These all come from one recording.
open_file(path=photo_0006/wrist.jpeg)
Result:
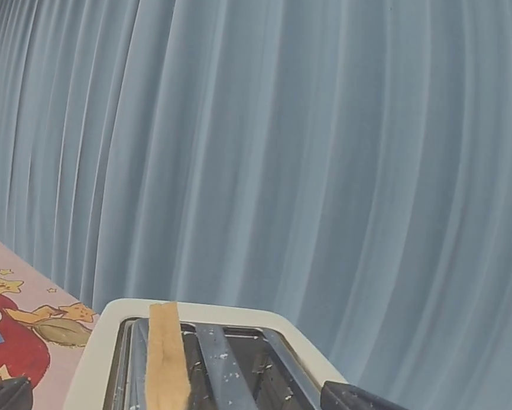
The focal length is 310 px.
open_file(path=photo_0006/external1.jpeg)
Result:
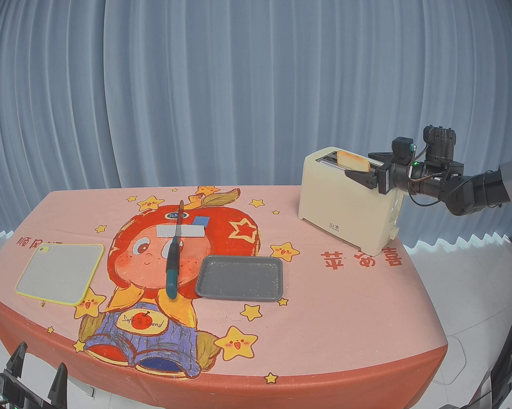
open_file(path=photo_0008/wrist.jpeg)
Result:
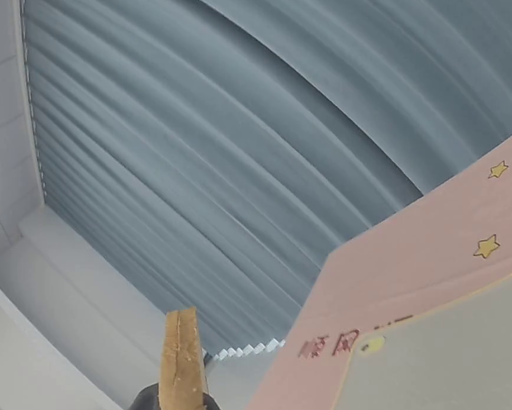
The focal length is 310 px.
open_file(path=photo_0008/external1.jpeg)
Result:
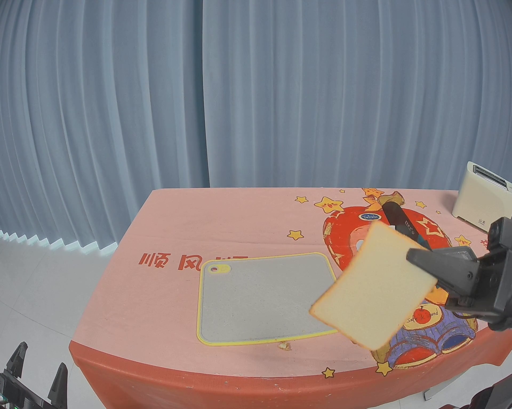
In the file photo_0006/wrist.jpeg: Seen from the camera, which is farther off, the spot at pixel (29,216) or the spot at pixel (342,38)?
The spot at pixel (29,216) sits farther back.

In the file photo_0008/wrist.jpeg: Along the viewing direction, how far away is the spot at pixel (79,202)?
About 2637 millimetres.

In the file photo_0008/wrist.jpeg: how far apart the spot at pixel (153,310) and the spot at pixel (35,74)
roughly 2699 millimetres

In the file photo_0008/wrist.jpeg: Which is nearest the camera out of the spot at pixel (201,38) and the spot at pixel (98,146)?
The spot at pixel (201,38) is in front.

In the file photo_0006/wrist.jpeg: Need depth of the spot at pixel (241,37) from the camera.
Approximately 887 millimetres.

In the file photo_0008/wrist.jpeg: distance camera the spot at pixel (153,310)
About 3253 millimetres.

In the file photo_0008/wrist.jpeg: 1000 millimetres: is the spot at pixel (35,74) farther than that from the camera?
yes

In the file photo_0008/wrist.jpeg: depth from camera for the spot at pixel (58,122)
That's 1982 millimetres.

